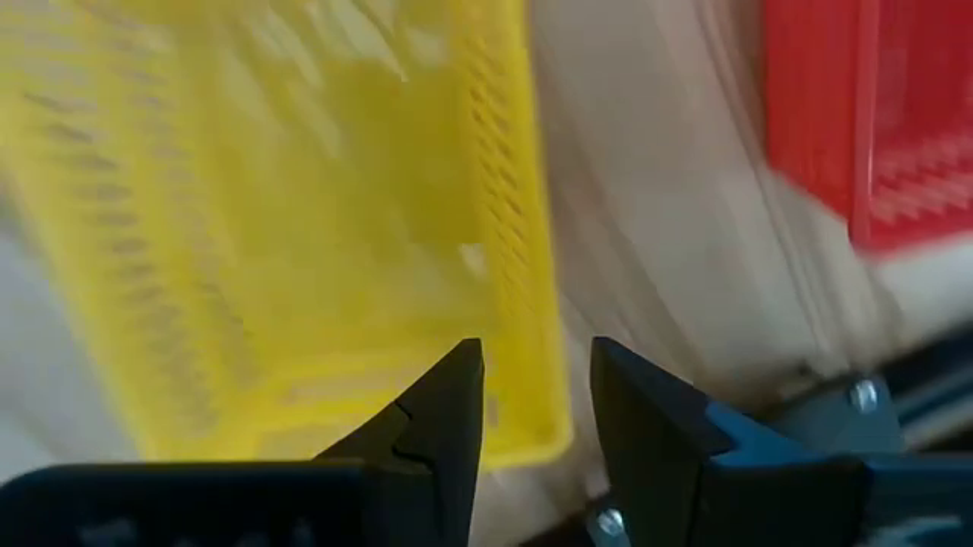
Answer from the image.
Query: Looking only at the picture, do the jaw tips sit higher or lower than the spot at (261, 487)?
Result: higher
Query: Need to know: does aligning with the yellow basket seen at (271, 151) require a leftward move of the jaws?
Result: yes
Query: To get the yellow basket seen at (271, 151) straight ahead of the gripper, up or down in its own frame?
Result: up
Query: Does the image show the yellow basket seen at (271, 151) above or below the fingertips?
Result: above
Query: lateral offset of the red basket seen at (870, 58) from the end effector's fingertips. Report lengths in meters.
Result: right: 0.077 meters
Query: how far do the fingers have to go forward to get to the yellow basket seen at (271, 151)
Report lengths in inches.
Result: 2.6 inches
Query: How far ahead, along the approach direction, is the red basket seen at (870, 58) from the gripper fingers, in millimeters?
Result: 28 millimeters
